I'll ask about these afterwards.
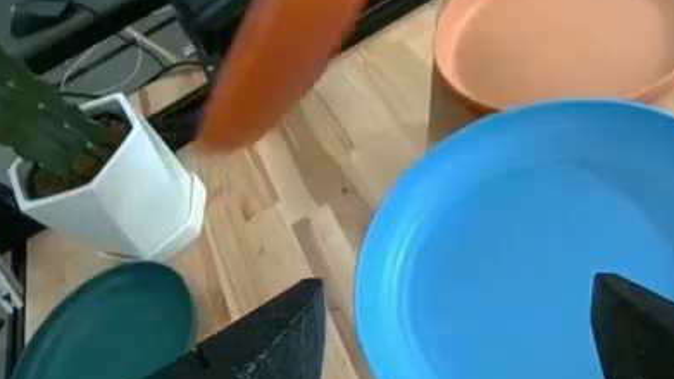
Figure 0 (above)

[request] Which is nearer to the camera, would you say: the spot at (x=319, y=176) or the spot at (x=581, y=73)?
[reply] spot at (x=581, y=73)
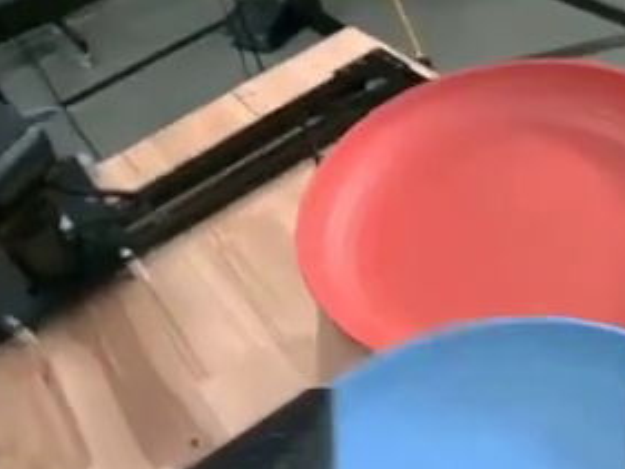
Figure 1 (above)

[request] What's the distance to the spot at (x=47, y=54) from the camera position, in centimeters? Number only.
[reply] 332.3
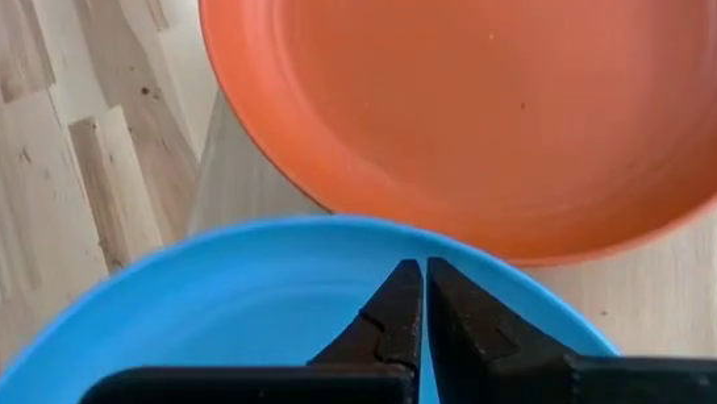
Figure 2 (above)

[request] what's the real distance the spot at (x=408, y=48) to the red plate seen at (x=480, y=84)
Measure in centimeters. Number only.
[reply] 2.9
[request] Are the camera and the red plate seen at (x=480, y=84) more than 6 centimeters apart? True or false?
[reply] true
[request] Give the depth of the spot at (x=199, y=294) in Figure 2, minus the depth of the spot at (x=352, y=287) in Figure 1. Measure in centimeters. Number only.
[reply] -19.9
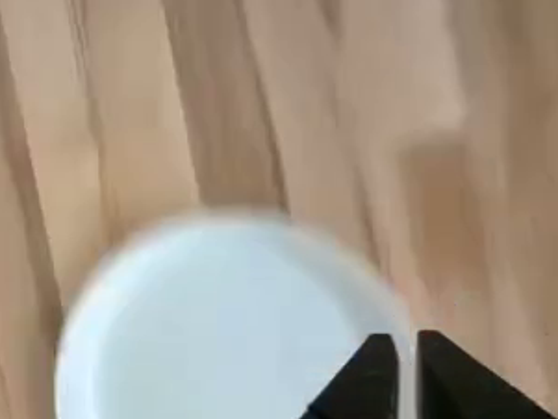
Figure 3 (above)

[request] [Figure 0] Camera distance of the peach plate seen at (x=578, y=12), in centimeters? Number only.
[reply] 39.5
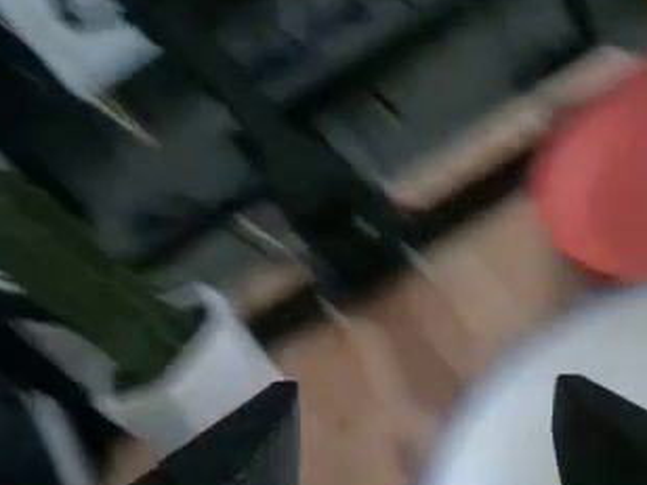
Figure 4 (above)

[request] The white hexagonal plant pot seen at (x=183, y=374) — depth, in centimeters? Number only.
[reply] 55.6
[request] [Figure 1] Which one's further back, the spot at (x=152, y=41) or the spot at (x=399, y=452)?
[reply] spot at (x=152, y=41)
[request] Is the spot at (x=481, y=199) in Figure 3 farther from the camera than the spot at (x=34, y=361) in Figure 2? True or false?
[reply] true
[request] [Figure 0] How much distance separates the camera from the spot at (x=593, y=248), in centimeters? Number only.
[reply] 27.0
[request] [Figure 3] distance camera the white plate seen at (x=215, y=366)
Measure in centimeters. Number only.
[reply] 29.9
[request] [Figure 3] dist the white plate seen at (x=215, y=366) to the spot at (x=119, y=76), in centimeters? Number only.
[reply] 15.2
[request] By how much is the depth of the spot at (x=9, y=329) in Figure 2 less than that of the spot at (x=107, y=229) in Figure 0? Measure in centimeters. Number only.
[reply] 26.4
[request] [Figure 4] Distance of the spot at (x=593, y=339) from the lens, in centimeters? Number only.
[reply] 28.4
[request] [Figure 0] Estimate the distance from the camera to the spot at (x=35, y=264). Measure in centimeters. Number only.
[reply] 73.3
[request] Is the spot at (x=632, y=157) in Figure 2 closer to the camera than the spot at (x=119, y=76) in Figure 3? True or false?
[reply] true
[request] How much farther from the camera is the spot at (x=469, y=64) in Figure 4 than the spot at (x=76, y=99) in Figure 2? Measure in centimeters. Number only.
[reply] 306.3
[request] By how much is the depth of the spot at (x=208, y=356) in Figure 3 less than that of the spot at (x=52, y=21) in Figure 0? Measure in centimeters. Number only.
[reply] 68.3
